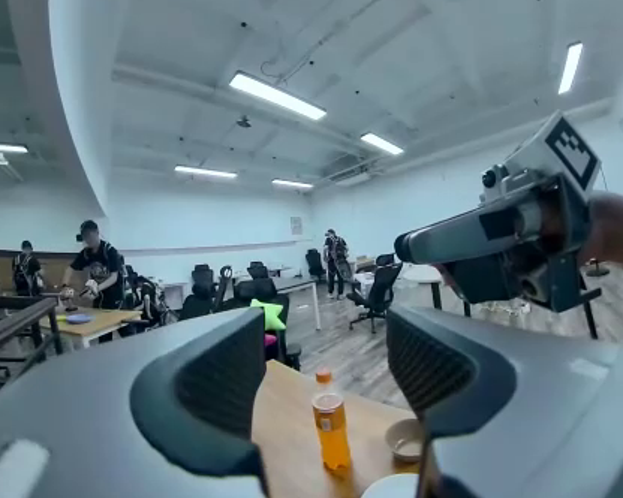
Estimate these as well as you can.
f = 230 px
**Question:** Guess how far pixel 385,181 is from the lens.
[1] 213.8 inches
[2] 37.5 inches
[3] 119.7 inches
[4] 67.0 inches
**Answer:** [1]

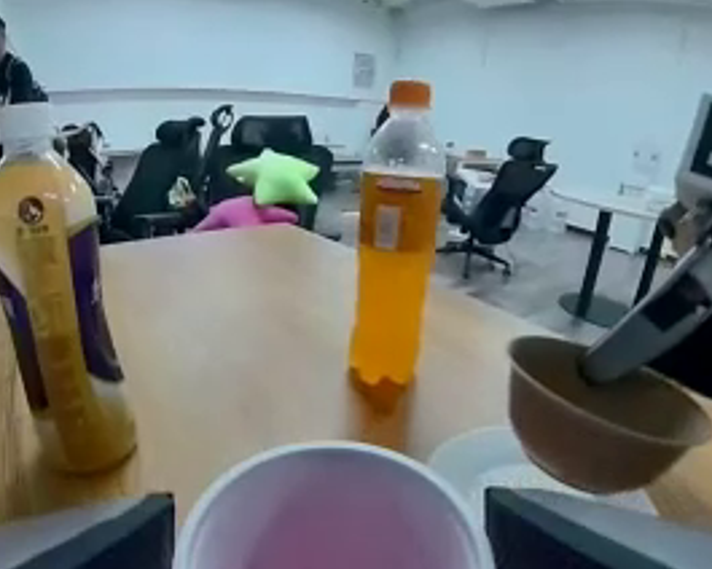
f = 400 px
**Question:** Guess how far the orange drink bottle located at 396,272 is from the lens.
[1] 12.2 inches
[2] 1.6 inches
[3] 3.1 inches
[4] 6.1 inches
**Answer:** [1]

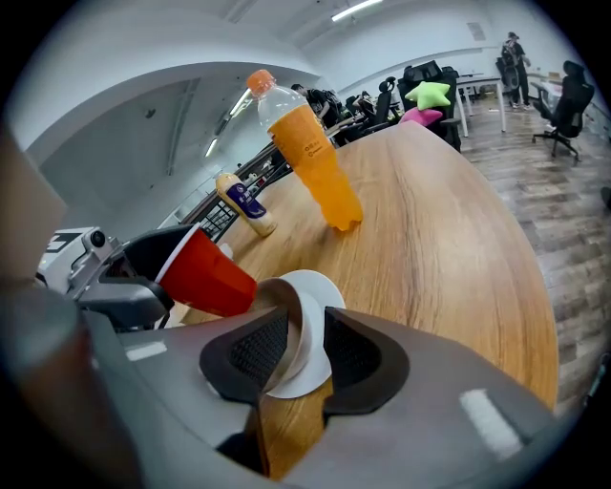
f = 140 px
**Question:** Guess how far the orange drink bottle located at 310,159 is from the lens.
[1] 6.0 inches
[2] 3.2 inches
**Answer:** [1]

